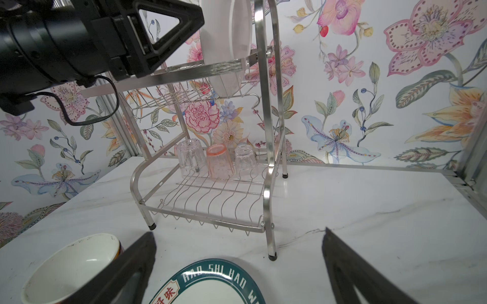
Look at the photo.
If the camera pans left, will the orange-banded bowl @ [71, 266] drift toward the middle of the frame?
yes
Which side, left or right, should the arm veer to avoid clipping the orange-banded bowl @ [71, 266]?
right
